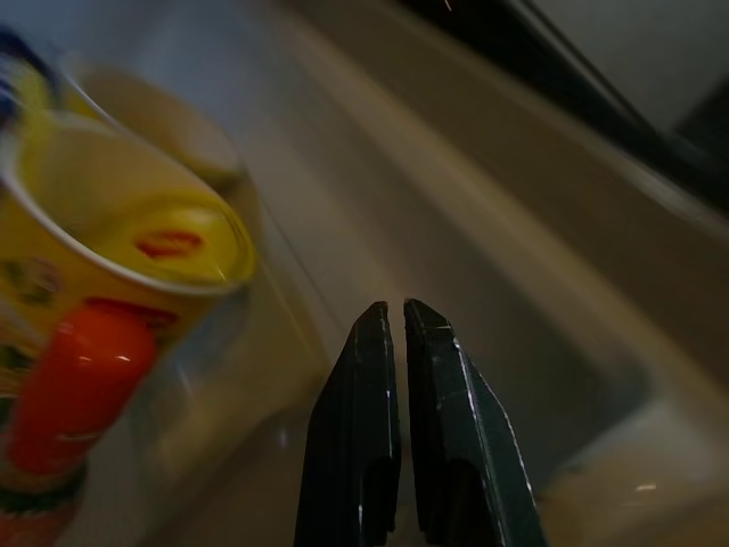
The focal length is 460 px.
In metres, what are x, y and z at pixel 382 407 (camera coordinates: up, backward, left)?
(-0.021, -0.072, -0.003)

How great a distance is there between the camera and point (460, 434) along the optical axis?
2.66 inches

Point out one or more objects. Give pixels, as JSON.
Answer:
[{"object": "yellow cup", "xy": [109, 238]}]

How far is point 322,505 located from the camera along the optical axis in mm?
63

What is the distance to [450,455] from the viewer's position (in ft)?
0.21

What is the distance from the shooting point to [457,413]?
0.232 ft

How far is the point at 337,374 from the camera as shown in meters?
0.08

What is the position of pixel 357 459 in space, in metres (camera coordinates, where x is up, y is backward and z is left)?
(-0.027, -0.065, 0.001)

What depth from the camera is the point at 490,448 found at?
6.7 cm

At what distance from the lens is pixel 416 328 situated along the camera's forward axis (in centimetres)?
9.1

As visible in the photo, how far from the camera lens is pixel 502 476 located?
64 mm
